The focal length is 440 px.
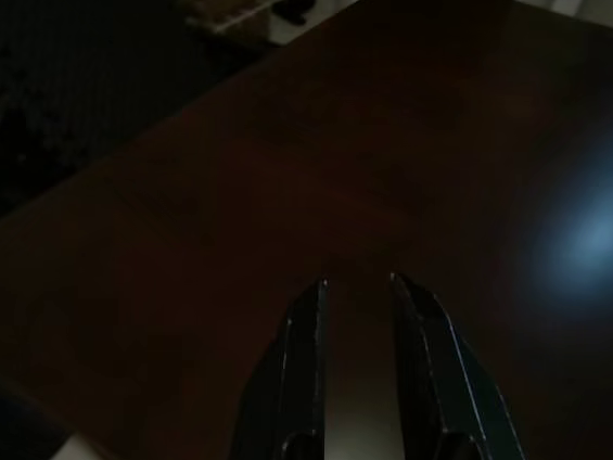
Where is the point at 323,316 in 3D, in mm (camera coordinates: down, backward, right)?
(18, -90, 4)

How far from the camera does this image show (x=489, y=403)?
0.069m

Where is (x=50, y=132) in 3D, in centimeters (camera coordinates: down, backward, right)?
(-20.8, -96.9, -54.9)

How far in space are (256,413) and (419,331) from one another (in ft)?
0.113

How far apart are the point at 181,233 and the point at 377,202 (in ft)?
0.386

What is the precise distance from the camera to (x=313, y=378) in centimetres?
7.3

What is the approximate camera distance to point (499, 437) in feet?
0.208

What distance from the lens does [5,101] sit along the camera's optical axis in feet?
3.101

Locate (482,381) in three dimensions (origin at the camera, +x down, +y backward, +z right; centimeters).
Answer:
(2.6, -7.3, 3.0)

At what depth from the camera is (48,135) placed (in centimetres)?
97.0

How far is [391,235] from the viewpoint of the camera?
0.253 m

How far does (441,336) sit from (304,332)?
0.026 m

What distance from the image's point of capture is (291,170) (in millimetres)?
297

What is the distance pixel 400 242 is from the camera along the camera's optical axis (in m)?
0.250

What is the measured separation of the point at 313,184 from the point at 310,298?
193 millimetres

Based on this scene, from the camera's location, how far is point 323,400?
0.070 m
